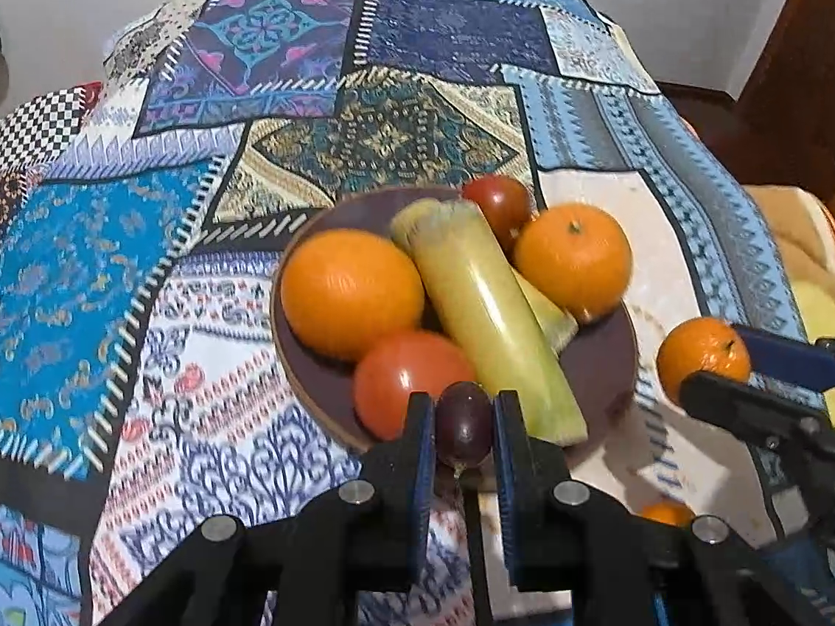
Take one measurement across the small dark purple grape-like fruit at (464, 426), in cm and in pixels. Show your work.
Real span: about 2.4 cm
Endpoints: (464, 382), (464, 470)
Span in the image = 470 - 382 = 88 px
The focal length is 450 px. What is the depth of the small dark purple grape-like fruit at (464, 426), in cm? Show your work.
Distance from the camera = focal length * real span / span in the image = 450 * 2.4 / 88 = 12.3 cm
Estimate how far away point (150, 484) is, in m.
0.151
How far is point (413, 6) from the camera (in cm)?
43.0
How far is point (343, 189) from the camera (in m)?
0.283
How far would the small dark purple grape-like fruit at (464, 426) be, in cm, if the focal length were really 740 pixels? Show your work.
Distance from the camera = focal length * real span / span in the image = 740 * 2.4 / 88 = 20.2 cm
